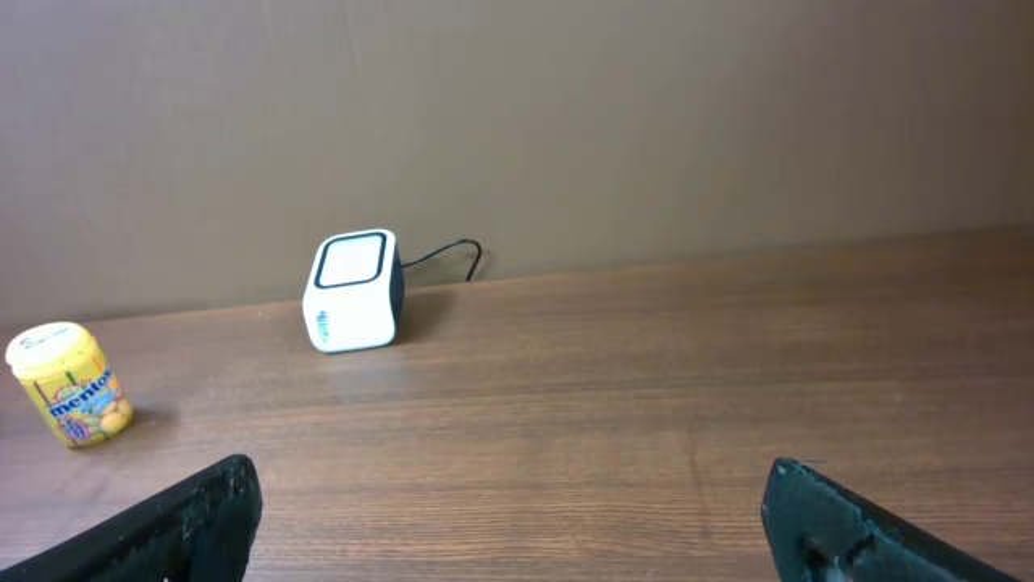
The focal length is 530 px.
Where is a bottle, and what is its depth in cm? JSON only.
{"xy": [71, 388], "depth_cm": 42.7}
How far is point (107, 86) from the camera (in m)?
0.598
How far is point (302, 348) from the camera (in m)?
0.556
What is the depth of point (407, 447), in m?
0.389
